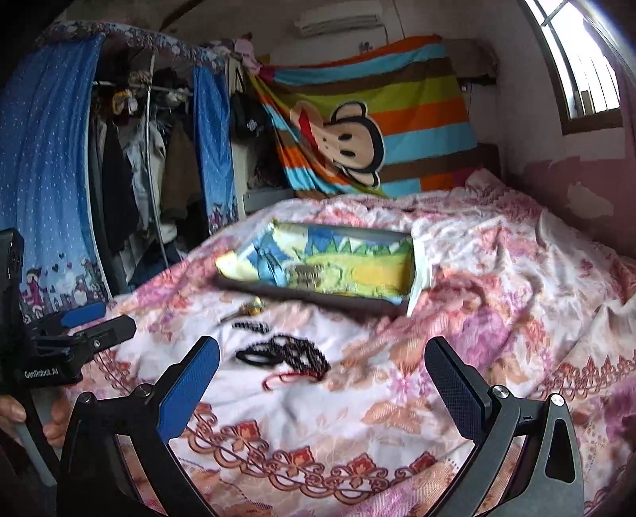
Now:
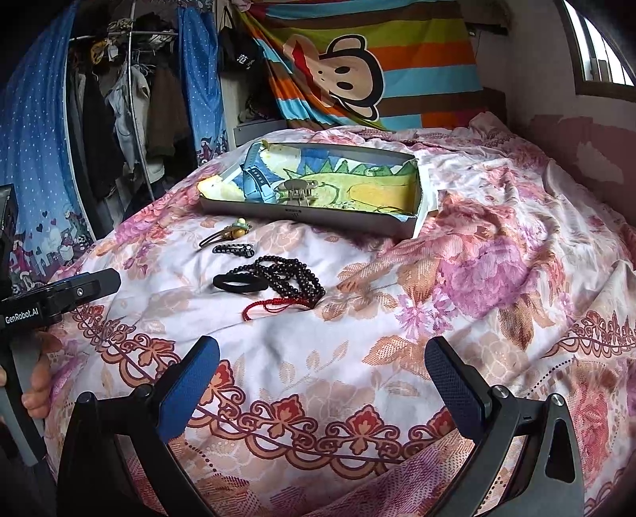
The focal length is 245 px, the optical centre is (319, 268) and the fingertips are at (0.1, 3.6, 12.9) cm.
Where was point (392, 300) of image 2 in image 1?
[385, 373]
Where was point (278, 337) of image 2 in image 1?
[293, 403]
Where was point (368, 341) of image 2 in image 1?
[364, 406]
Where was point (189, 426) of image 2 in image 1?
[223, 467]
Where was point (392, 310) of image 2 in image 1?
[384, 381]
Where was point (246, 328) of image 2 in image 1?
[267, 396]
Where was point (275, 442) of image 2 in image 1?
[291, 479]
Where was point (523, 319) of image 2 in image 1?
[497, 380]
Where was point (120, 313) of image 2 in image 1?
[150, 374]
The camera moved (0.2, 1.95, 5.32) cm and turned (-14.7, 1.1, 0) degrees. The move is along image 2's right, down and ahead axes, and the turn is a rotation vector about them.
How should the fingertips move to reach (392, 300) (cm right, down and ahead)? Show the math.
Match in image 1: (385, 373)
Lens distortion: too large to triangulate
Depth by eye ≈ 18.7 cm
Right of the camera ≈ 5.8 cm
Down from the camera ≈ 2.5 cm
From the fingertips = (right, down, depth) − fingertips = (5.8, 2.5, 18.7) − (0.1, 3.6, 12.9) = (5.7, -1.1, 5.8) cm
Between the fingers? no
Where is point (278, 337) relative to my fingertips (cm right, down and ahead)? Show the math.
Match in image 1: (293, 403)
Lens distortion: too large to triangulate
Depth by eye ≈ 15.6 cm
Right of the camera = (x − centre x) × depth ÷ focal length = (278 − 319) × 15.6 ÷ 245 = -2.6 cm
Down from the camera = (y − centre y) × depth ÷ focal length = (337 − 268) × 15.6 ÷ 245 = 4.4 cm
From the fingertips = (right, down, depth) − fingertips = (-2.6, 4.4, 15.6) − (0.1, 3.6, 12.9) = (-2.7, 0.8, 2.7) cm
Between the fingers? no
